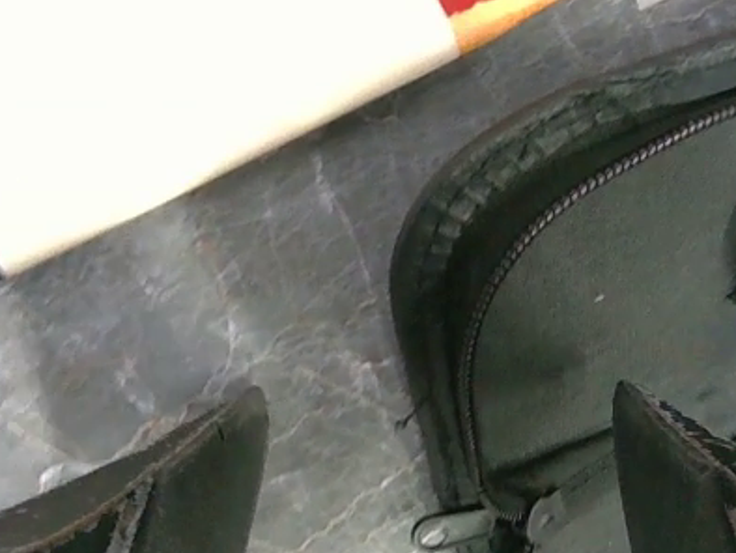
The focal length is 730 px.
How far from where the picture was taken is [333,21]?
0.467ft

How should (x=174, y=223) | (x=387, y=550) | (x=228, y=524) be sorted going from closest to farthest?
(x=228, y=524)
(x=174, y=223)
(x=387, y=550)

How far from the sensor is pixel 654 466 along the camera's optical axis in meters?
0.115

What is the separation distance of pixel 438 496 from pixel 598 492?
0.040 metres

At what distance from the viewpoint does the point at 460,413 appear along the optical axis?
0.142m

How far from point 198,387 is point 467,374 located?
2.19 inches

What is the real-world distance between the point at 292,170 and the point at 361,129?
0.054 feet

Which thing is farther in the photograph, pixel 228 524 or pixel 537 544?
pixel 537 544

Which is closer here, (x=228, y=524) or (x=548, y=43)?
(x=228, y=524)

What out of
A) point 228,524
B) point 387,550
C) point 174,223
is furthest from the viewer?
point 387,550

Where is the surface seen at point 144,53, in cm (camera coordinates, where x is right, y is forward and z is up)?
(-4.0, 13.8, 4.0)

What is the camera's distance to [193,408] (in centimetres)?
15.2

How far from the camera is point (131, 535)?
0.088 metres

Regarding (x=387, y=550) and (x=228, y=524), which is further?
(x=387, y=550)

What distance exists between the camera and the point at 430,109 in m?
0.154

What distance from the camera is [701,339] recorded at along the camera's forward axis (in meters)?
0.160

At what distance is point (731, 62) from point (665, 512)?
2.96 inches

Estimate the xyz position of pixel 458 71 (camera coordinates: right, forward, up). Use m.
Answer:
(0.019, 0.155, 0.043)

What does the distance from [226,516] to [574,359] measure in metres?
0.072

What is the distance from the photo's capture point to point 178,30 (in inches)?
5.45

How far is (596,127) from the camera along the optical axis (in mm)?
116

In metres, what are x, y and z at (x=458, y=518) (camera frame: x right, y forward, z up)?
(0.021, 0.165, -0.056)

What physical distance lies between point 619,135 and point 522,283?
0.029 meters
